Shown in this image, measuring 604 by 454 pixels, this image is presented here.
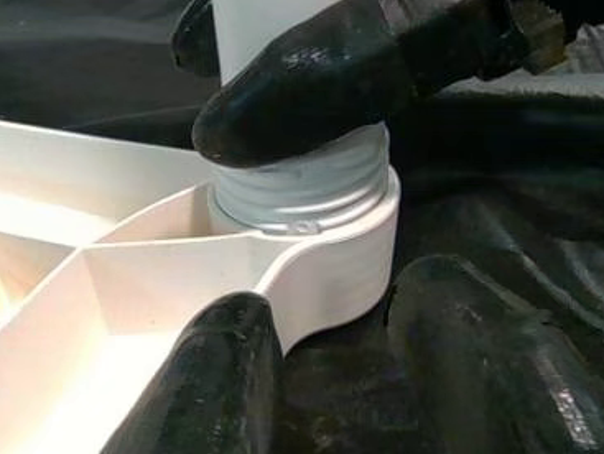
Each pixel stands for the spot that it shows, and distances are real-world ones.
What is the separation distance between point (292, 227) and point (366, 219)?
1.8 centimetres

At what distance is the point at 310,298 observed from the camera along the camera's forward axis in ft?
0.51

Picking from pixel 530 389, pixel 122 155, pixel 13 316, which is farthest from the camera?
pixel 122 155

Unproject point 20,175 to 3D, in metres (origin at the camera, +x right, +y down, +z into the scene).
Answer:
(-0.091, -0.017, 0.211)

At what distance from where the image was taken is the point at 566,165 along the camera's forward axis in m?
0.21

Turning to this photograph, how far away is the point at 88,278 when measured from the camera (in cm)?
15.0

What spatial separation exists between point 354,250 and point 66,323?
0.218ft

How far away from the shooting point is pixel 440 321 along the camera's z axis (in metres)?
0.08

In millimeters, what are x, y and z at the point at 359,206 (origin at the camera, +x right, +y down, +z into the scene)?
(13, -5, 153)

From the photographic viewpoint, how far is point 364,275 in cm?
16.1

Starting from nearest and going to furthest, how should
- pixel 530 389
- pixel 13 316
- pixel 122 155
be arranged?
1. pixel 530 389
2. pixel 13 316
3. pixel 122 155

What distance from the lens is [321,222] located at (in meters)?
0.15

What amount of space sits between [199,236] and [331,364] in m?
0.04

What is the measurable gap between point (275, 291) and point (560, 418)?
0.276ft

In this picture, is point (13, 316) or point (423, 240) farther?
point (423, 240)

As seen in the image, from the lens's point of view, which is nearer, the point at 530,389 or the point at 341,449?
the point at 530,389

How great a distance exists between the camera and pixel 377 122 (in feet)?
0.49

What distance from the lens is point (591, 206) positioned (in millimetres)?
201

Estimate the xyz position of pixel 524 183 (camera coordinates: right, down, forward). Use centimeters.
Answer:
(6.9, -1.4, 21.0)

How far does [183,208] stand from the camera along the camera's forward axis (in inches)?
6.47

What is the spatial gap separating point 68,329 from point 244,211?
0.05 m
